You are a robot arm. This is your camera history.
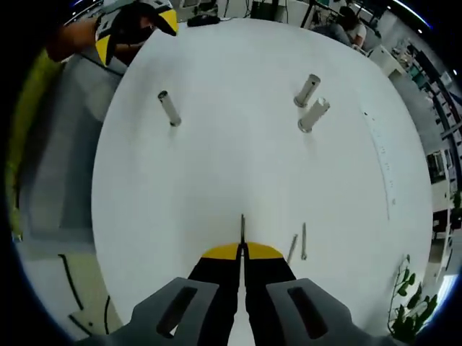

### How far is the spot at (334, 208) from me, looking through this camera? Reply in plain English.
About 7.7 inches from the camera.

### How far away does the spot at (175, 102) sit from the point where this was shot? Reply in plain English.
Somewhere near 8.5 inches.

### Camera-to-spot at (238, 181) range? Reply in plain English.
7.6 inches from the camera.

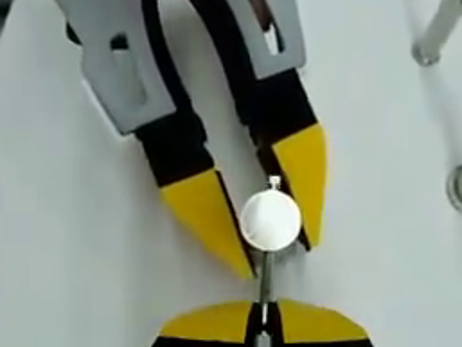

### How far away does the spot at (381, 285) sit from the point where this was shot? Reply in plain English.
6.6 inches.

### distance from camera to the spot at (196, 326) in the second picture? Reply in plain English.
3.6 inches, roughly.

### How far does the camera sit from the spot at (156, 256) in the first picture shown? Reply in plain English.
Roughly 6.3 inches from the viewpoint.

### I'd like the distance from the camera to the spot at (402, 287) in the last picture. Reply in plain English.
6.6 inches from the camera.

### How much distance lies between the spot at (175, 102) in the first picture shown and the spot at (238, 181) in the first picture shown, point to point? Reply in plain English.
Estimated: 6.5 inches.

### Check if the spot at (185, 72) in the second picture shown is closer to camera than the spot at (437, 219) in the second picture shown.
no

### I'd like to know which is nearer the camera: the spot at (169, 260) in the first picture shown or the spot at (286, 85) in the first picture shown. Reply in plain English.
The spot at (169, 260) in the first picture shown is nearer.

